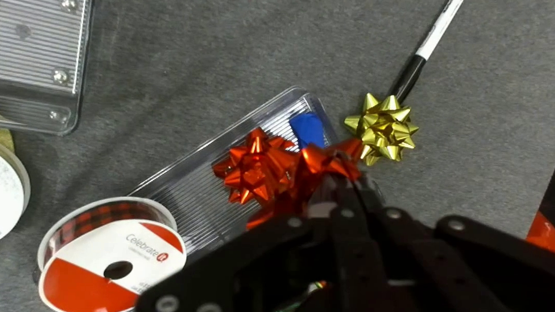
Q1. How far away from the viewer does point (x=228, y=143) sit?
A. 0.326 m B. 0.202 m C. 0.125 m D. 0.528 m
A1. A.

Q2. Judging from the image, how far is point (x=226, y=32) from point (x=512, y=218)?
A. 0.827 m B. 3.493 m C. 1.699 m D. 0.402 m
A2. D.

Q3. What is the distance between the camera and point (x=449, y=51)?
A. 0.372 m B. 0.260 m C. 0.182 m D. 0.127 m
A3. A.

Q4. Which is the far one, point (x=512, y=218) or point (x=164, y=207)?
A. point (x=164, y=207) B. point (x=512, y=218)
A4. B.

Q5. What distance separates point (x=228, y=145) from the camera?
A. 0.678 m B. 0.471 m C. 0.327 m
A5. C.

